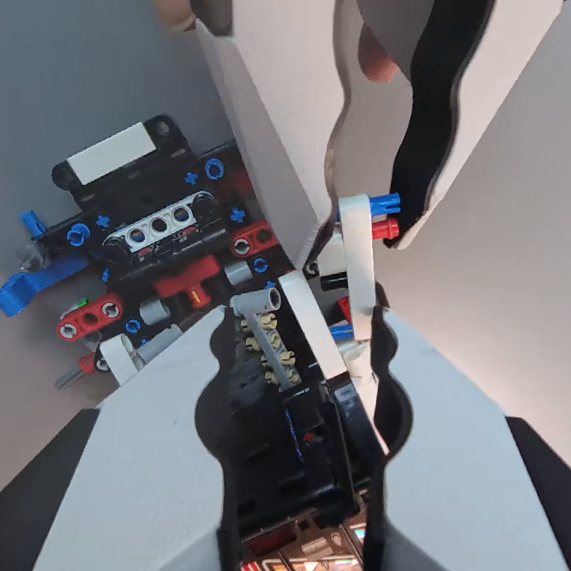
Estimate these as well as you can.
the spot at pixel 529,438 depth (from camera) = 82 mm.
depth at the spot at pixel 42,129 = 169 mm.
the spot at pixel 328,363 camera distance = 153 mm.
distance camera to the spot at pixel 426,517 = 67 mm.
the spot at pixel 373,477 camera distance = 78 mm.
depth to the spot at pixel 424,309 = 211 mm.
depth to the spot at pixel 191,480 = 76 mm.
